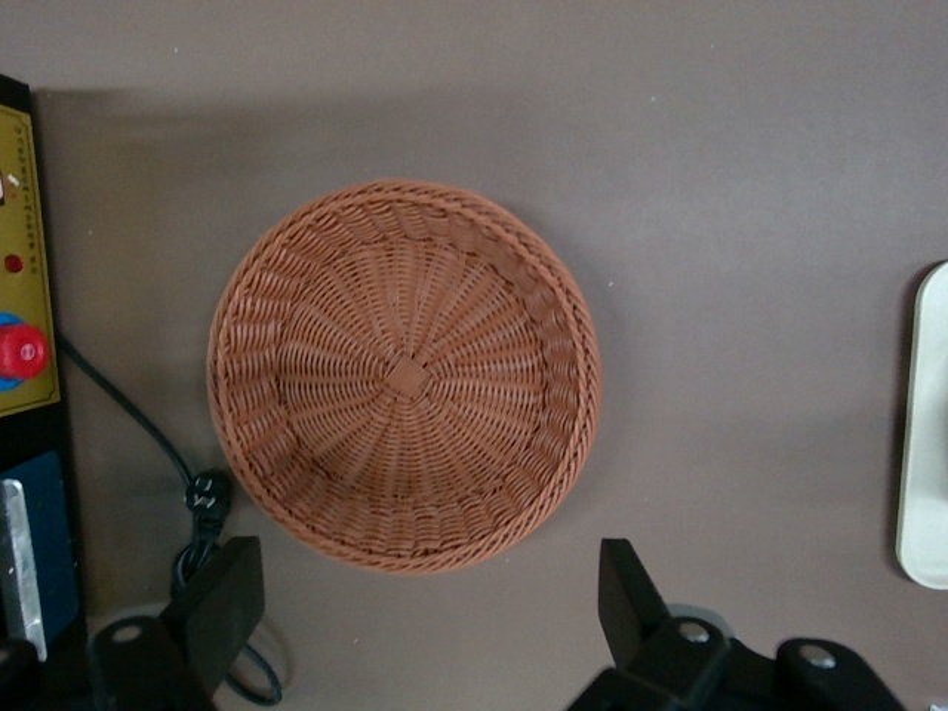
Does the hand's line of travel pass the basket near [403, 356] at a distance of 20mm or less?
no

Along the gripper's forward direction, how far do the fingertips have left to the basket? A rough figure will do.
Approximately 299mm.

